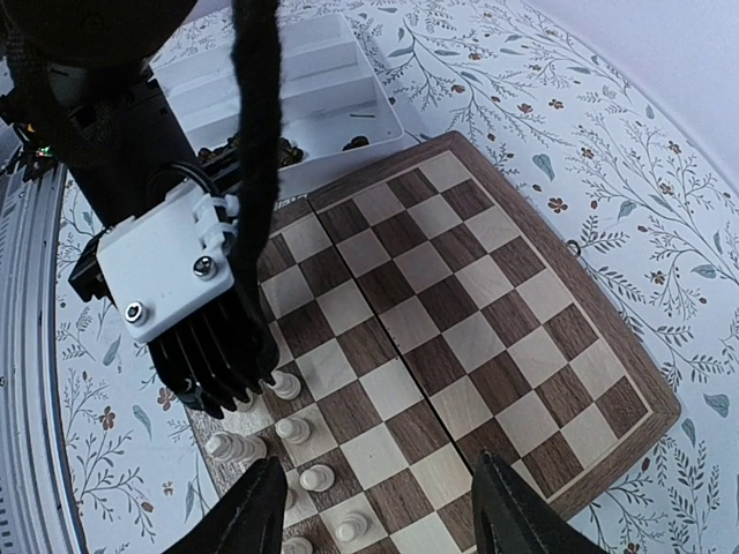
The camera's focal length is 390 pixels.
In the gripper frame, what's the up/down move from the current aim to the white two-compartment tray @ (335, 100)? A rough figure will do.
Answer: 88 millimeters up
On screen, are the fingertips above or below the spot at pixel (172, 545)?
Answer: above
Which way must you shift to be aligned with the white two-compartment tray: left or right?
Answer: left
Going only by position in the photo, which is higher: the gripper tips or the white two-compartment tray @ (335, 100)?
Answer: the white two-compartment tray @ (335, 100)
